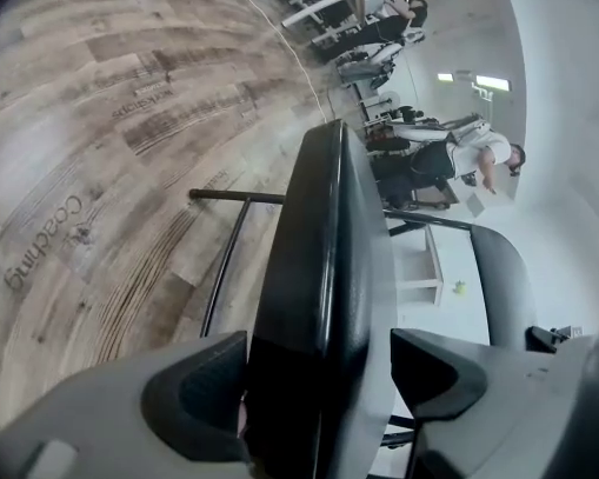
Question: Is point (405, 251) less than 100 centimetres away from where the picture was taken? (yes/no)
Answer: no

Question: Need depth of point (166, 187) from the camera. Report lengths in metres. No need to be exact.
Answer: About 0.38 metres from the camera.

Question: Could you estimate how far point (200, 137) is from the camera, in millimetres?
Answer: It's roughly 467 millimetres from the lens.

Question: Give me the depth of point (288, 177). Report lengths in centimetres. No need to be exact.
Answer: I'd say 84 centimetres.

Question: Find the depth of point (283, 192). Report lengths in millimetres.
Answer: Close to 779 millimetres.

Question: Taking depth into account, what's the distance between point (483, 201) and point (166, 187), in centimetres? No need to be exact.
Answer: Just about 338 centimetres.

